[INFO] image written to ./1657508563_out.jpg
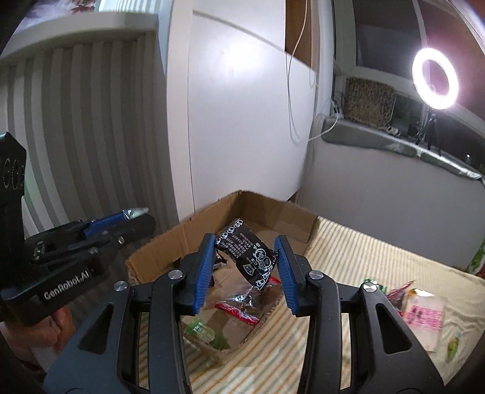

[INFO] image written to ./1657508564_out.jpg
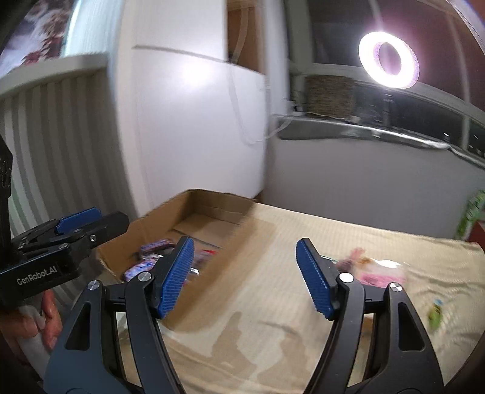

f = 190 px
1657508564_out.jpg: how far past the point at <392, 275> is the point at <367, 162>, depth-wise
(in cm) 46.1
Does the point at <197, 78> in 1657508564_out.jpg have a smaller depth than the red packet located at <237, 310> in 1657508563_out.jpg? No
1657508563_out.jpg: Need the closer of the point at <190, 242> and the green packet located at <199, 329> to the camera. green packet located at <199, 329>
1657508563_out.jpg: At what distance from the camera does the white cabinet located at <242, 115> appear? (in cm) 34.9
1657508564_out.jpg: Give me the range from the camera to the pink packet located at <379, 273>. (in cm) 18.4
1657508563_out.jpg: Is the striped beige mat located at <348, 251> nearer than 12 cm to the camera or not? No
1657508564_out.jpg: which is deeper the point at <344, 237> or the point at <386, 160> point at <386, 160>
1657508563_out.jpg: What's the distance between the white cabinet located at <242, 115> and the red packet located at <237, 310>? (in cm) 33.2
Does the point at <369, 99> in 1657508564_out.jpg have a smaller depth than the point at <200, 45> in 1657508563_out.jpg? No
